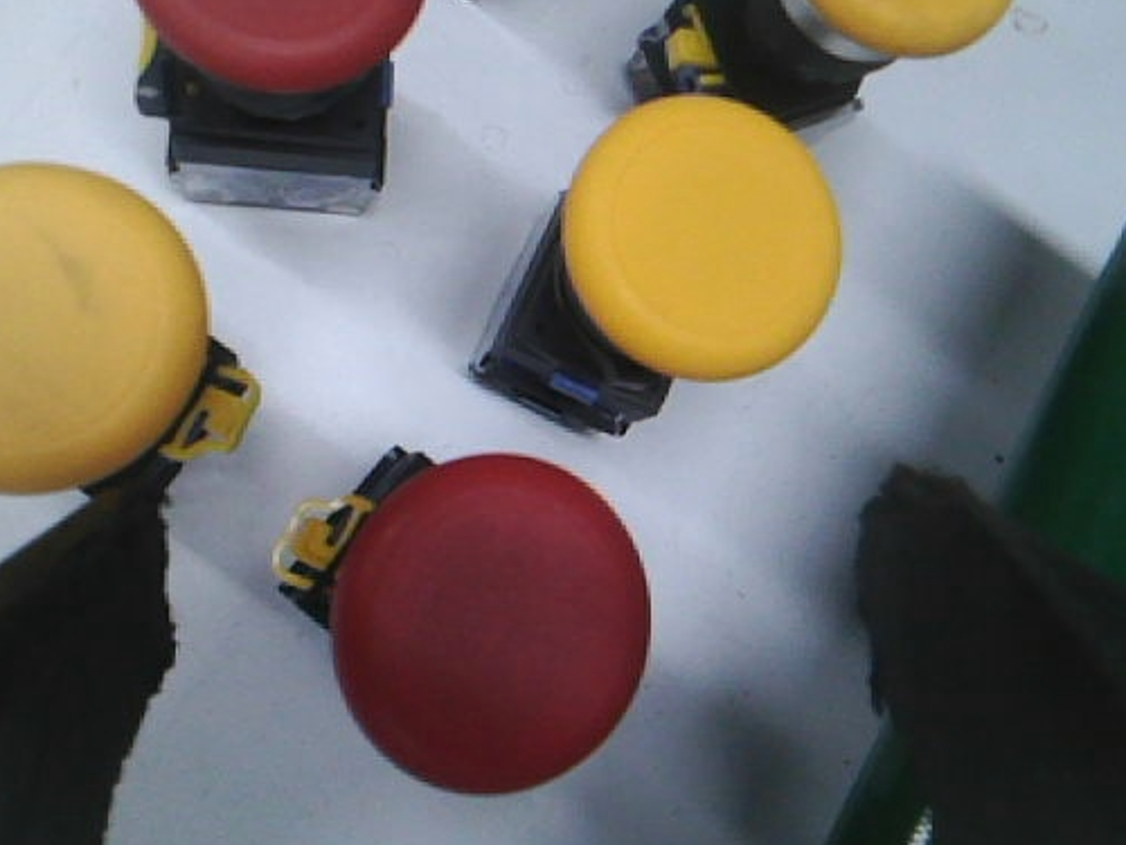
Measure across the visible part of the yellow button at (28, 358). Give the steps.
Actual size ≈ 3.8 cm
Edge pixels: (28, 165), (28, 492)
Size in pixels = 492 − 165 = 327 px
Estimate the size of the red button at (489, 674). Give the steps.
Actual size ≈ 3.7 cm
Edge pixels: (489, 456), (489, 792)
Size in pixels = 792 − 456 = 336 px
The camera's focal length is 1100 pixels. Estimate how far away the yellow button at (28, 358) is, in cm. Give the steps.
Distance = focal length × actual size / size in pixels = 1100 × 3.8 / 327 = 12.8 cm
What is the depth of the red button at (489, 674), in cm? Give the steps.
Distance = focal length × actual size / size in pixels = 1100 × 3.7 / 336 = 12.1 cm
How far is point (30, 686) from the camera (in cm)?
8.4
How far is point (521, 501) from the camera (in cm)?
13.1
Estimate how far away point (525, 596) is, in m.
0.129
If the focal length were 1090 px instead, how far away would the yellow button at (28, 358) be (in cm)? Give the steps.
Distance = focal length × actual size / size in pixels = 1090 × 3.8 / 327 = 12.7 cm
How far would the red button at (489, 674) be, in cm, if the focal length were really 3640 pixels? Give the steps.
Distance = focal length × actual size / size in pixels = 3640 × 3.7 / 336 = 40.1 cm
